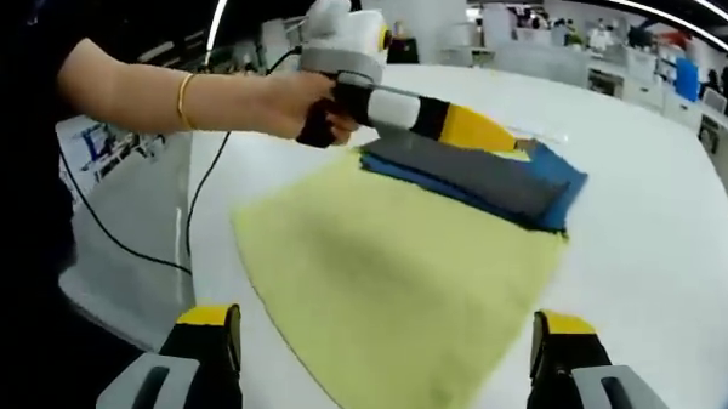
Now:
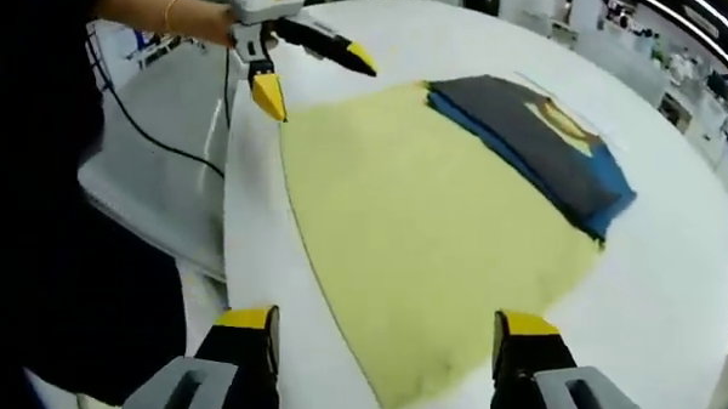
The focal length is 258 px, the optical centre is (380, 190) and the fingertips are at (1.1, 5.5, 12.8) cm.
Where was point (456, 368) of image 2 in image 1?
[456, 396]
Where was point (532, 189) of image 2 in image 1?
[479, 213]
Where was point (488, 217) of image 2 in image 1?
[441, 253]
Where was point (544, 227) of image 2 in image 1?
[500, 241]
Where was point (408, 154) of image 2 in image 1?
[352, 219]
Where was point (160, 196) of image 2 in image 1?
[137, 301]
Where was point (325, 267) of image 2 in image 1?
[300, 340]
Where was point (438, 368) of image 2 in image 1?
[431, 403]
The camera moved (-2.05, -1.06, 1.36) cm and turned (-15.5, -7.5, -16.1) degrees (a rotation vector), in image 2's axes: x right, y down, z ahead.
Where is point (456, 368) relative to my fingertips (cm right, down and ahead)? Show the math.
Same point in image 1: (456, 396)
Lens distortion: too large to triangulate
Estimated depth ≈ 13.6 cm
Right of the camera ≈ 5.0 cm
Down from the camera ≈ 11.8 cm
Offset = (right, down, depth) - fingertips = (5.0, 11.8, 13.6) - (1.1, 5.5, 12.8) = (3.9, 6.3, 0.8) cm
Between the fingers? no
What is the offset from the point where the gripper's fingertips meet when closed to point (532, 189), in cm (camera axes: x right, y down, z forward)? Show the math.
Same point in image 1: (479, 213)
Lens distortion: too large to triangulate
Estimated depth ≈ 23.9 cm
Right of the camera ≈ 15.9 cm
Down from the camera ≈ -0.1 cm
Offset = (right, down, depth) - fingertips = (15.9, -0.1, 23.9) - (1.1, 5.5, 12.8) = (14.8, -5.6, 11.1) cm
Between the fingers? no
